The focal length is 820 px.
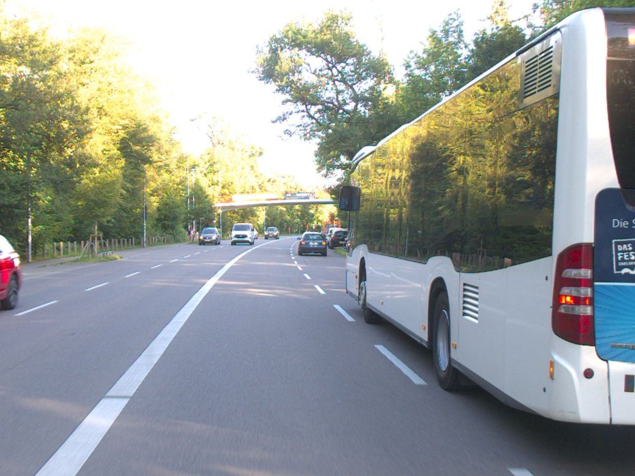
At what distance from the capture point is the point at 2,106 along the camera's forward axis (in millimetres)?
33137

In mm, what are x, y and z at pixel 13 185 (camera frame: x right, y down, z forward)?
(-12987, -2149, 34121)

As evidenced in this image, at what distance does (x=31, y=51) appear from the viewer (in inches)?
1414

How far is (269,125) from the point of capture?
57.0 m

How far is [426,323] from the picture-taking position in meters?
9.21

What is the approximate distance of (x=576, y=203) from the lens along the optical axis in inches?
211

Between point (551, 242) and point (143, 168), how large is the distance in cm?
6503

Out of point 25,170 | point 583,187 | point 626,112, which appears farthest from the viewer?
point 25,170

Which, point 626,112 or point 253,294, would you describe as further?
point 253,294

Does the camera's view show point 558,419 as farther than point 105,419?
No

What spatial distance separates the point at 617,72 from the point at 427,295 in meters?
4.87

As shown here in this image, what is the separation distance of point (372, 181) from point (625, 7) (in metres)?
9.32

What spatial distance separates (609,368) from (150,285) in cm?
1814

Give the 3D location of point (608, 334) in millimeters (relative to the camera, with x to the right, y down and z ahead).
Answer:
(1572, 500, 4534)

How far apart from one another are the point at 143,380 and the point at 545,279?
4368 millimetres

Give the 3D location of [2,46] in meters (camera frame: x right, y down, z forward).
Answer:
(-13.49, -7.85, 34.08)

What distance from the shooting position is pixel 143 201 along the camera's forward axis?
228 ft

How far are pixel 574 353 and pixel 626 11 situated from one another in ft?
6.21

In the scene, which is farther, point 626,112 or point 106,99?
point 106,99

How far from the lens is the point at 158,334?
11717 millimetres

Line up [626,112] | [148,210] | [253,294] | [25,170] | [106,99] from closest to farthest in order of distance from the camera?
[626,112]
[253,294]
[25,170]
[106,99]
[148,210]

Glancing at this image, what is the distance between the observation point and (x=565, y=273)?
5.16 meters

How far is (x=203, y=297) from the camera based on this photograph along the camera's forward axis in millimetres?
18386
